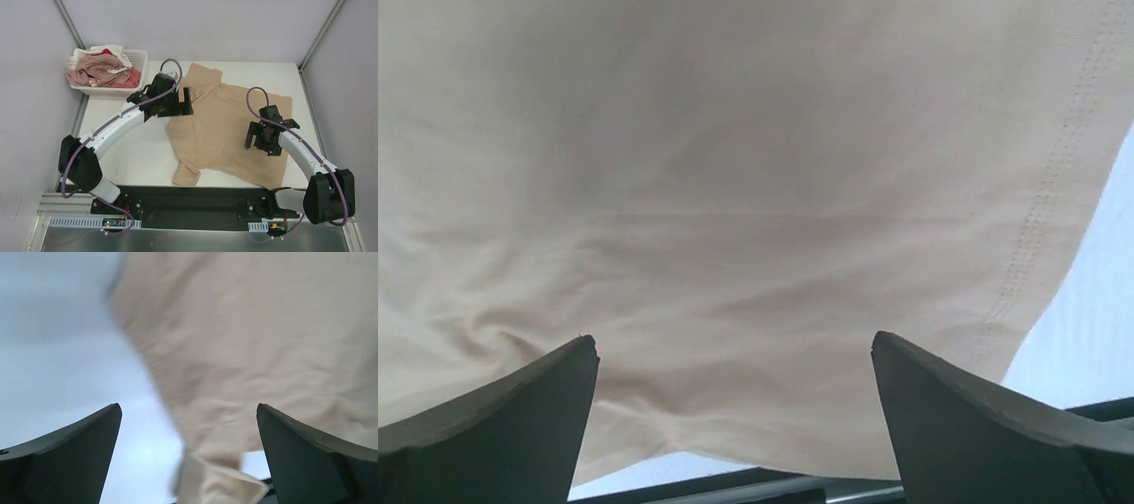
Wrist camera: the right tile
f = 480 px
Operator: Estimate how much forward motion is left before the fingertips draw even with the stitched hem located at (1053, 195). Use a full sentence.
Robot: To be level with the stitched hem located at (1053, 195), the gripper must still advance 5.6 cm.
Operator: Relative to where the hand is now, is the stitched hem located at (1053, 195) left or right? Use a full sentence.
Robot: In the photo, the stitched hem located at (1053, 195) is found to the right of the gripper.
